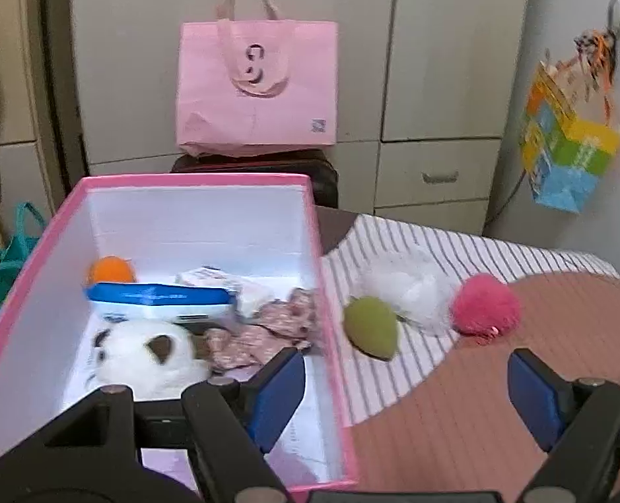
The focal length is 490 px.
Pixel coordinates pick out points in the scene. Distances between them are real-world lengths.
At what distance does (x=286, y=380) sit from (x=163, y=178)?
32.1 centimetres

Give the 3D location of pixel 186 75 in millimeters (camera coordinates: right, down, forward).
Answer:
(-249, -336, 899)

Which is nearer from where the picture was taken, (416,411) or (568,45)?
(416,411)

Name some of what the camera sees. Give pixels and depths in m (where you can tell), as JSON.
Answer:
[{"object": "fluffy white tuft", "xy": [410, 288], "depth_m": 0.410}, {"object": "smooth olive-green egg-shaped toy", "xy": [372, 327], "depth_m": 0.387}, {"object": "bed", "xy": [528, 336]}, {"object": "plush panda", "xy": [145, 356], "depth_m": 0.298}, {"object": "blue-and-white packet", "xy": [162, 300], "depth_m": 0.333}, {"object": "rigid pink box", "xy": [329, 356], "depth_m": 0.256}]

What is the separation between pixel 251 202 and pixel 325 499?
379mm

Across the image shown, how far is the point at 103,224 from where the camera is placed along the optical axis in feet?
1.42

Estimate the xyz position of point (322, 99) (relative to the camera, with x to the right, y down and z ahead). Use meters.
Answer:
(0.019, -0.295, 0.935)

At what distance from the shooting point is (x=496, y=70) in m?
1.11

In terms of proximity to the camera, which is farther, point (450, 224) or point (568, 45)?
point (450, 224)

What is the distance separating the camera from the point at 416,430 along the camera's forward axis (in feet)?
1.10

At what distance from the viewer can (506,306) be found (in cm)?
40.1

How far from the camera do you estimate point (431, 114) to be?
115.1 cm

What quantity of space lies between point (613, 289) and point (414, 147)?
79.1 centimetres

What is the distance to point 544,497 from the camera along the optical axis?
57 mm

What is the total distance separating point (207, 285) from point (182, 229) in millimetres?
63

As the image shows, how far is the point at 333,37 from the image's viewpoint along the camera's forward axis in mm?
915

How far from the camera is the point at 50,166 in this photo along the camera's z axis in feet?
3.86

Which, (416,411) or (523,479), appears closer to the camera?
(523,479)
